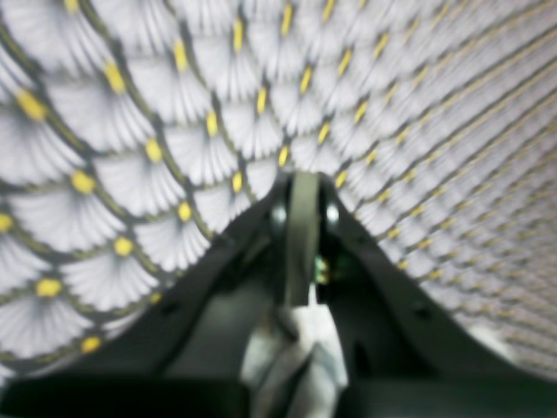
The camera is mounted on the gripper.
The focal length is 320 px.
The spot at pixel x=299, y=183 or the spot at pixel x=393, y=24: which one is farther away from the camera?
Answer: The spot at pixel x=393, y=24.
Which one is closer up, the spot at pixel x=145, y=197 or the spot at pixel x=448, y=44?
Answer: The spot at pixel x=145, y=197, it seems.
dist the spot at pixel x=299, y=183 to the spot at pixel x=105, y=277 in centimeters?
Answer: I get 8.7 cm.
Say the depth of the spot at pixel x=464, y=221. Answer in centimeters.
Answer: Its depth is about 23.6 cm.
For this image, determine the depth of the spot at pixel x=428, y=194. Answer in centimeters.
Answer: The camera is 21.4 cm from the spot at pixel x=428, y=194.
Distance of the spot at pixel x=105, y=277 from the lens in centimeters?
Answer: Around 12.8 cm.
Checking: how far is the spot at pixel x=448, y=44 from the spot at pixel x=393, y=24 in centimeters?
Answer: Roughly 5.4 cm.
